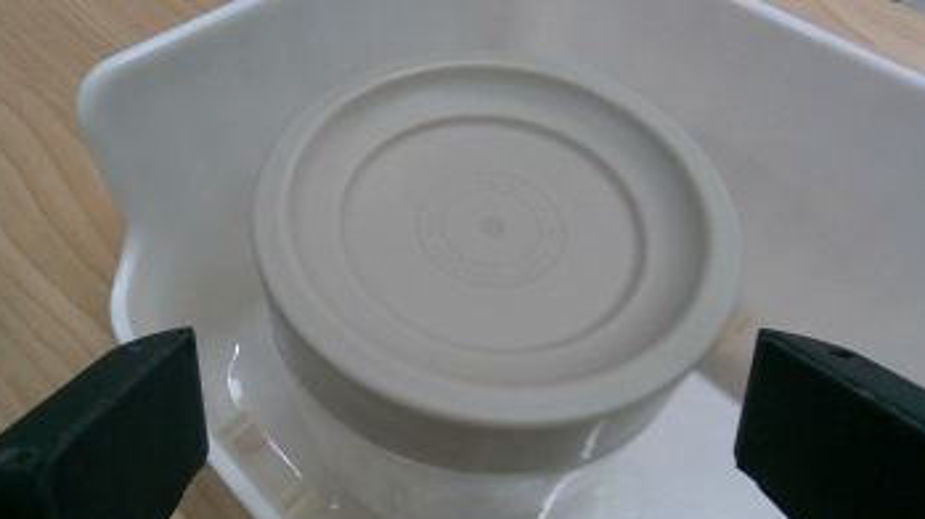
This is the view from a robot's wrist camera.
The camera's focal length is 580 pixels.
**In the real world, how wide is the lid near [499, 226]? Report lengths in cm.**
8 centimeters

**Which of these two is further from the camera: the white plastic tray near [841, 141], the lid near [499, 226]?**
the white plastic tray

